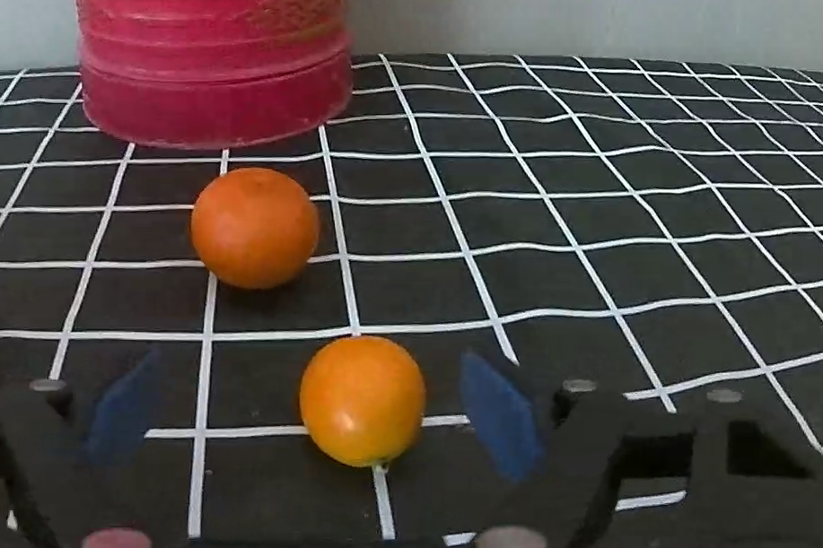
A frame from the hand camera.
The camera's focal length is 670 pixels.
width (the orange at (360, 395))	1.2 inches
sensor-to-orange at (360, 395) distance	6.0 inches
